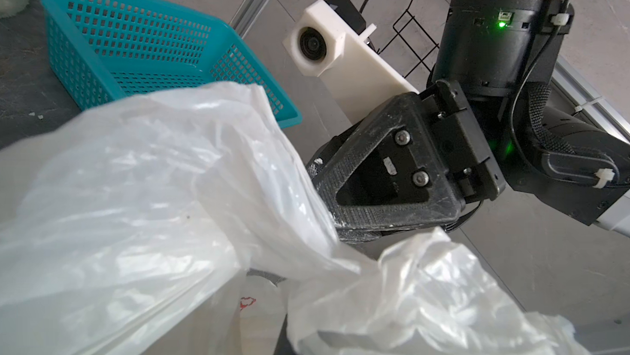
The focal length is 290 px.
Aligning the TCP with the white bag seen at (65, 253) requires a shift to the left.
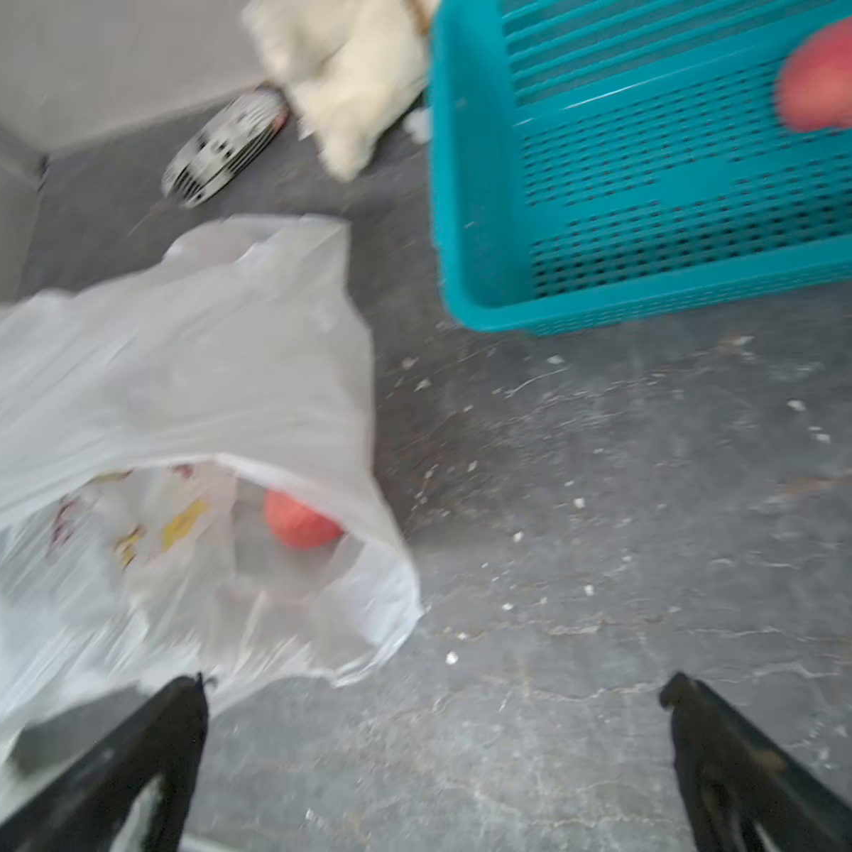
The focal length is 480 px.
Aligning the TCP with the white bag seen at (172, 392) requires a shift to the left.
